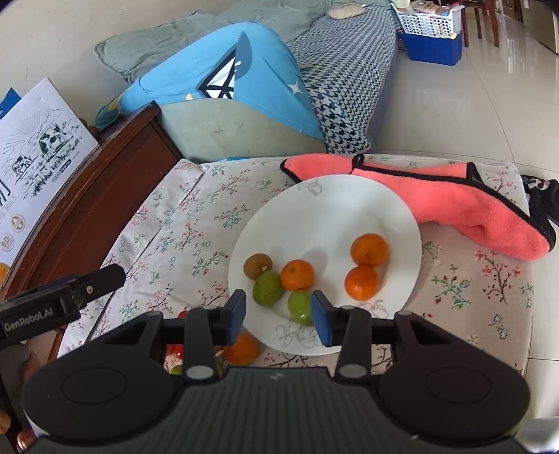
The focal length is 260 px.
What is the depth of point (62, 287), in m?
0.116
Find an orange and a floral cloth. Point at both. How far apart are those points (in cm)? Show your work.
Orange: pixel (362, 283), depth ≈ 19.9 cm
Floral cloth: pixel (173, 251), depth ≈ 37.7 cm
Gap across the image ≈ 22.6 cm
Depth gap = 37.7 - 19.9 = 17.8 cm
Distance = sqrt(gap across the image^2 + depth gap^2) = sqrt(22.6^2 + 17.8^2) = 28.8 cm
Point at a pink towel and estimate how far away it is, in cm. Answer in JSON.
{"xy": [451, 194], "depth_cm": 19.8}
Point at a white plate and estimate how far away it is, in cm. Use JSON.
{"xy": [313, 222], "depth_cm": 28.9}
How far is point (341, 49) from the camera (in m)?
0.609
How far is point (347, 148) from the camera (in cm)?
51.2
